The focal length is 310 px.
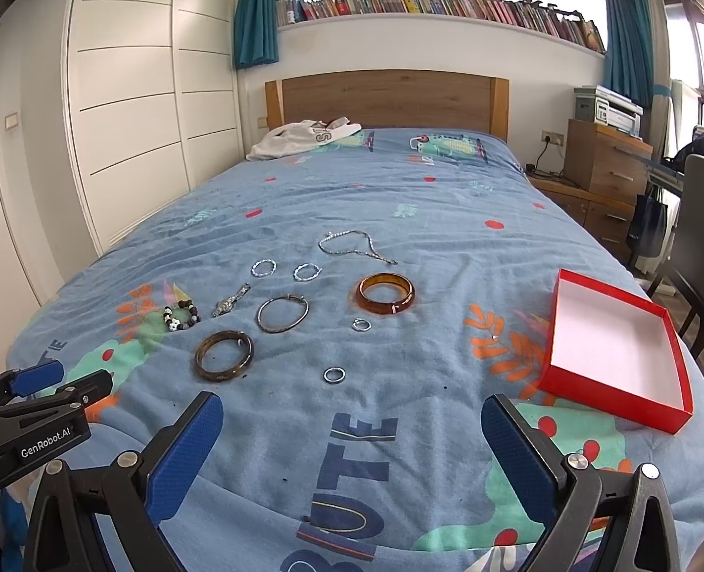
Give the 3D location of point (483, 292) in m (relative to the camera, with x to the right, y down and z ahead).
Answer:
(0.180, 0.007, 0.391)

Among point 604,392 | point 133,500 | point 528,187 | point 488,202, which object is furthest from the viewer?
point 528,187

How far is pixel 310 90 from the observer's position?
66.44 inches

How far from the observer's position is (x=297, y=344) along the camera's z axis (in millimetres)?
334

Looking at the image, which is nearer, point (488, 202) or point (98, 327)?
point (98, 327)

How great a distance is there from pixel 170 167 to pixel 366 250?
1.422m

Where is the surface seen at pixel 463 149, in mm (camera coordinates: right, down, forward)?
(533, -667, 1302)

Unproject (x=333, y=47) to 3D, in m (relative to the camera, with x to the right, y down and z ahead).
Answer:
(-0.121, -1.561, 1.541)

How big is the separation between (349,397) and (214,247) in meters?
0.425

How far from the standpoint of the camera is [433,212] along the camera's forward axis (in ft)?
2.167

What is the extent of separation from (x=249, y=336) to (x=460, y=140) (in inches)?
56.72

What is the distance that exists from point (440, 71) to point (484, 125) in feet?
1.418

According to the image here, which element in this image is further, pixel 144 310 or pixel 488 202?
pixel 488 202

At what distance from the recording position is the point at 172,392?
0.913 ft

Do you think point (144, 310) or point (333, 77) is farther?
point (333, 77)

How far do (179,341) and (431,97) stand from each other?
186.2 cm

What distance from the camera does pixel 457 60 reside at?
4.670 feet

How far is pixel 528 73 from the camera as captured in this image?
1336 mm

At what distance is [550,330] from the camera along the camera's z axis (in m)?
0.304

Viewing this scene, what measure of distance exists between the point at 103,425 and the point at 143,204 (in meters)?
1.340

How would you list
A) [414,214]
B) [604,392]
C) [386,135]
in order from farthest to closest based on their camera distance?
1. [386,135]
2. [414,214]
3. [604,392]

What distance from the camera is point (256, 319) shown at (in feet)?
1.247

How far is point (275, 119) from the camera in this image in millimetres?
1830
